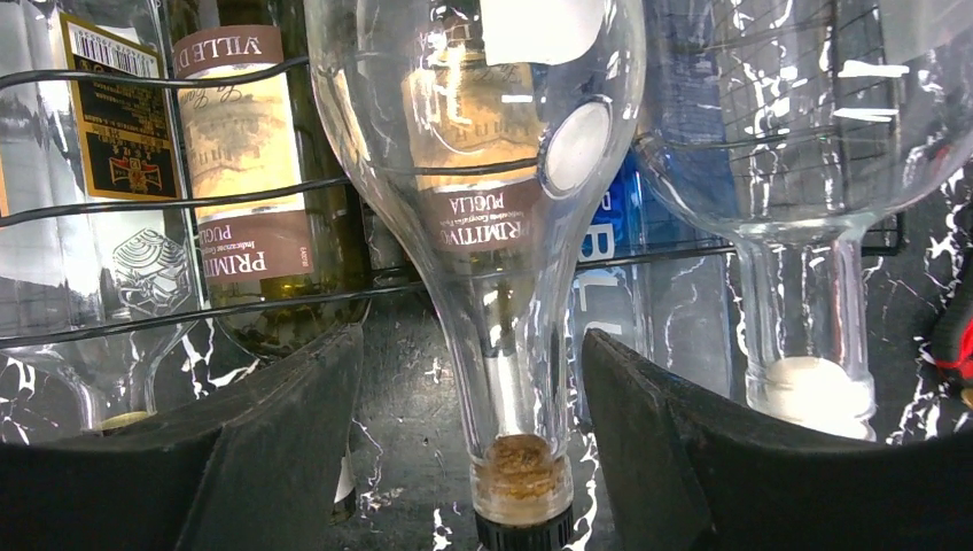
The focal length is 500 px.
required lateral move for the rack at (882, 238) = Right
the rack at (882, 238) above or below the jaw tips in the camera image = Above
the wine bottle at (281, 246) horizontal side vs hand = Left
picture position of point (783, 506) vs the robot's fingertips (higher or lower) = Lower
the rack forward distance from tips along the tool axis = 150 millimeters
